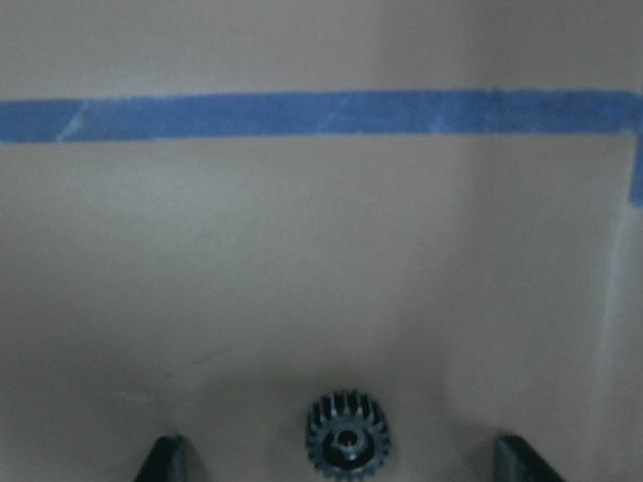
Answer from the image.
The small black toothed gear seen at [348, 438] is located 0.026 m from the end effector's fingertips.
